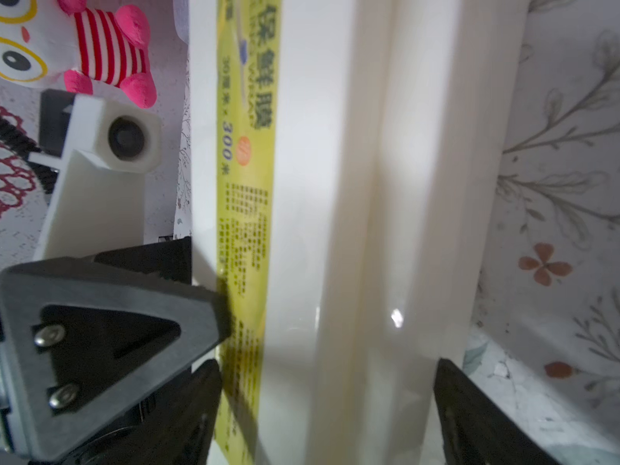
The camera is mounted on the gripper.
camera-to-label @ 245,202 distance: 83 mm
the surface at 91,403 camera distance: 96 mm
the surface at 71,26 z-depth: 318 mm
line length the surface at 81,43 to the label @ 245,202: 406 mm
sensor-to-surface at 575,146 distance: 84 mm
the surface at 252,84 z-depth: 72 mm
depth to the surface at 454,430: 81 mm
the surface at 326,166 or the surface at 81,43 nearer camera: the surface at 326,166
